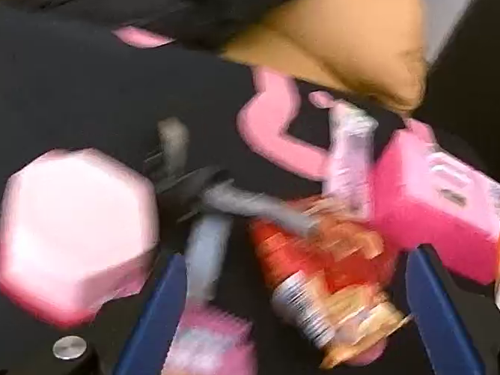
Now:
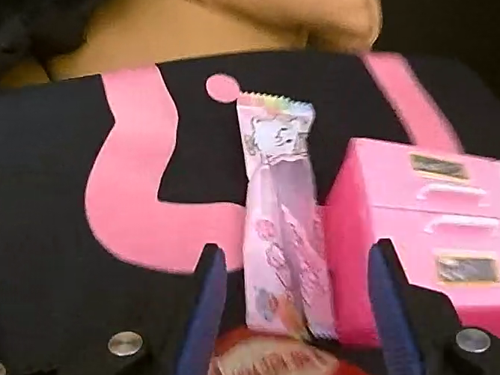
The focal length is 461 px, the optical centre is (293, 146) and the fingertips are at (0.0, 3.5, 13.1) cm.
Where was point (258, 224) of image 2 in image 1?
[338, 160]
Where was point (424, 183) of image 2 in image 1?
[436, 164]
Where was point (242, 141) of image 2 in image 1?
[330, 125]
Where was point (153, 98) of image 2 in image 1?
[281, 88]
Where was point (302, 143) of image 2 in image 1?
[370, 131]
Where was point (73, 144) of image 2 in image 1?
[230, 91]
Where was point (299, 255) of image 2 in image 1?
[359, 183]
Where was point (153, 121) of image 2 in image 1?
[280, 98]
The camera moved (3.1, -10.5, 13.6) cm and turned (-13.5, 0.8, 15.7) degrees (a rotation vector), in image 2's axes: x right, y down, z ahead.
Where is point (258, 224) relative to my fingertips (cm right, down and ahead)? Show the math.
In image 1: (338, 160)
Lens distortion: small
Without the rotation = (338, 160) rotated by (13.5, -0.8, -15.7) degrees = (320, 39)
Disparity in y = 39 - 224 = -185 px
Pixels from centre = 39 - 146 = -107 px
Depth = (focal length · move down - pixels from centre · move ahead) / disparity = (461 · (-10.5) - (-107) · 13.6) / (-185) = (-4840.5 - (-1455.2)) / (-185) = -3385.3 / (-185) = 18.3 cm
Right of the camera = (x - centre x) · depth / focal length = (258 - 293) · 18.3 / 461 = -1.4 cm
Down from the camera = (y - centre y) · depth / focal length = (224 - 146) · 18.3 / 461 = 3.1 cm
Offset = (right, down, depth) - fingertips = (-1.4, 3.1, 18.3) - (0.0, 3.5, 13.1) = (-1.4, -0.4, 5.2) cm
Would closing now pinch that exact spot? no
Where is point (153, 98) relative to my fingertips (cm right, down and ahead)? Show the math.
In image 1: (281, 88)
Lens distortion: small
Without the rotation = (281, 88) rotated by (13.5, -0.8, -15.7) degrees = (242, -20)
Disparity in y = -20 - 98 = -118 px
Pixels from centre = -20 - 146 = -166 px
Depth = (focal length · move down - pixels from centre · move ahead) / disparity = (461 · (-10.5) - (-166) · 13.6) / (-118) = (-4840.5 - (-2257.6)) / (-118) = -2582.9 / (-118) = 21.9 cm
Right of the camera ≈ -6.9 cm
Down from the camera ≈ -2.4 cm
Offset = (right, down, depth) - fingertips = (-6.9, -2.4, 21.9) - (0.0, 3.5, 13.1) = (-6.9, -5.9, 8.8) cm
Would closing now pinch that exact spot? no
